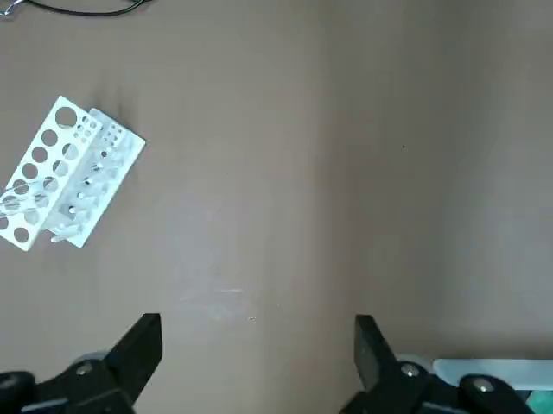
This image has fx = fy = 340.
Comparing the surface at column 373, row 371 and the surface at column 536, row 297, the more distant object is the surface at column 536, row 297.
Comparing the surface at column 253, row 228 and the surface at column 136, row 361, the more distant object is the surface at column 253, row 228.
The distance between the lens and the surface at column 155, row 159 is 0.561m.
